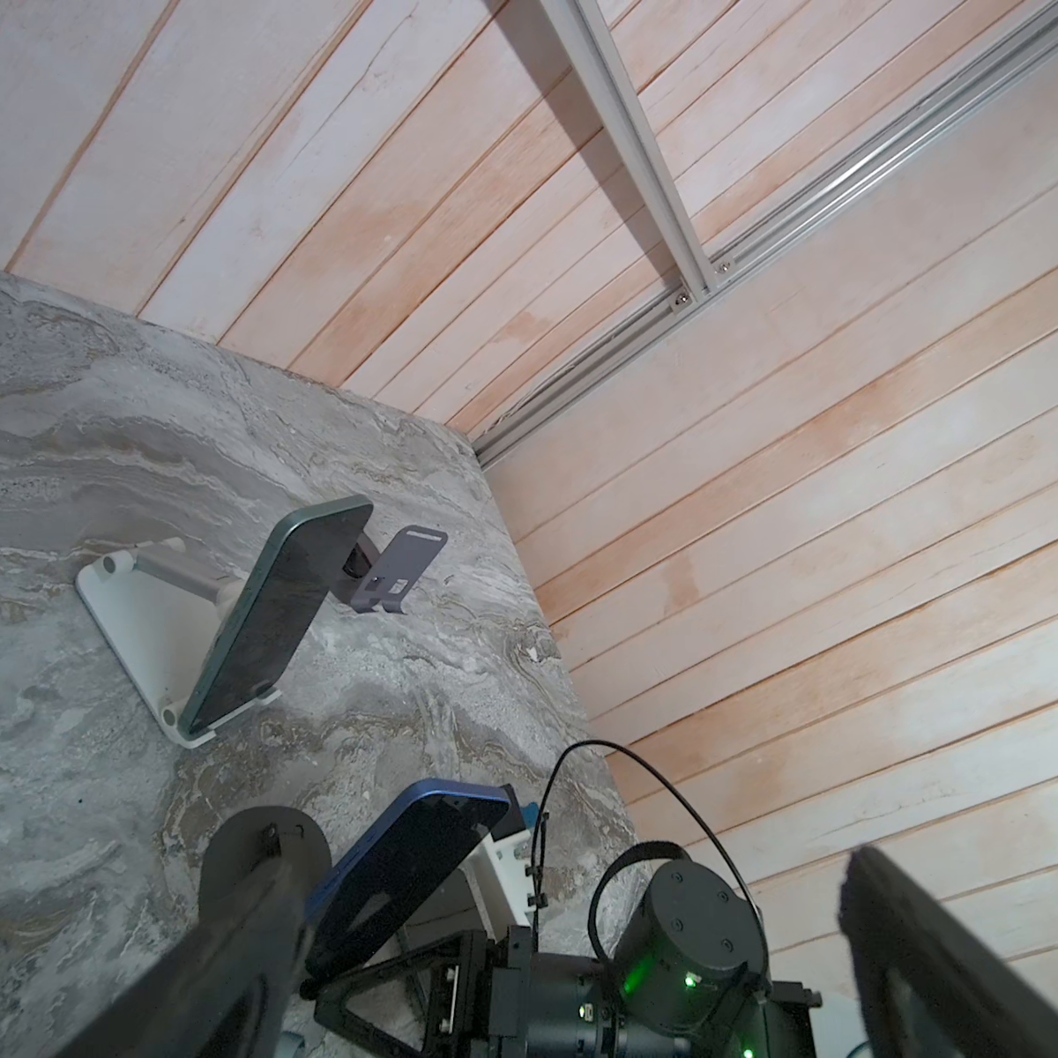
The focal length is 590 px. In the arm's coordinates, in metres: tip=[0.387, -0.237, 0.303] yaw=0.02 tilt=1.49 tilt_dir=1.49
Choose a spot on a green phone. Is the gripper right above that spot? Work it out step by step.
Green phone: at (281, 605)
Going straight down, the gripper lands: below the image
Error right in the image ≈ -0.010 m
Error up in the image ≈ 0.199 m
Image right, in the arm's axes = (cos(yaw), sin(yaw)) = (cos(0.02), sin(0.02)) = (1.000, 0.020)
Image up, in the arm's axes = (-sin(yaw), cos(yaw)) = (-0.020, 1.000)
Move = error right * image right + error up * image up = -0.010 * (1.000, 0.020) + 0.199 * (-0.020, 1.000) = (-0.014, 0.199) m
Goal = tip + move = (0.387, -0.237) + (-0.014, 0.199) = (0.373, -0.038) m
Distance to move = sqrt((-0.014)^2 + 0.199^2) = 0.199 m
Lined up (within 0.02 m)? 0.199 >= 0.02, so no
